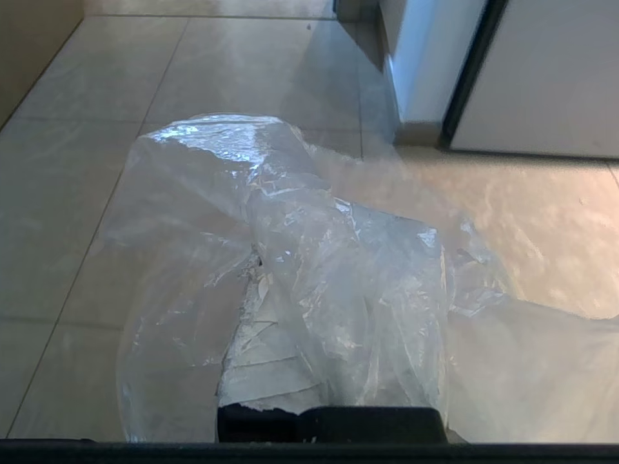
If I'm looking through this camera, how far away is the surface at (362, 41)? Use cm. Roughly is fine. Roughly 144 cm.
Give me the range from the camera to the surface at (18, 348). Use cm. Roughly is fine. I'd say 74 cm.
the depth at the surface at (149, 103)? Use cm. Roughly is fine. That's 120 cm.
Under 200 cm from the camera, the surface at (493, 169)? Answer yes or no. yes
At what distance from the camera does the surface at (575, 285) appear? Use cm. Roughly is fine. Somewhere near 89 cm.
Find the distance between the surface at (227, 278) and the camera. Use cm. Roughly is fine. Its depth is about 84 cm.
